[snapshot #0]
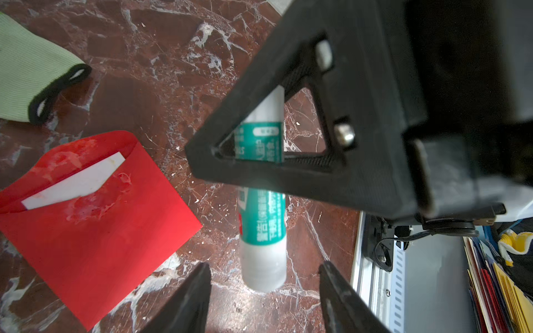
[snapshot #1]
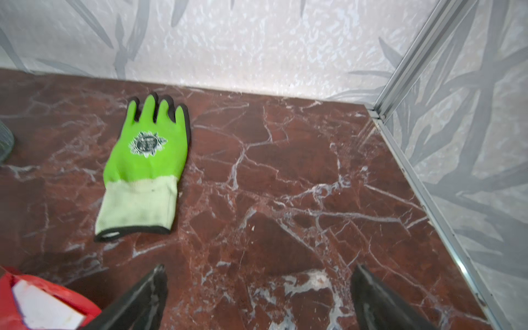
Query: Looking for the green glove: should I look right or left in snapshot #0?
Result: Left
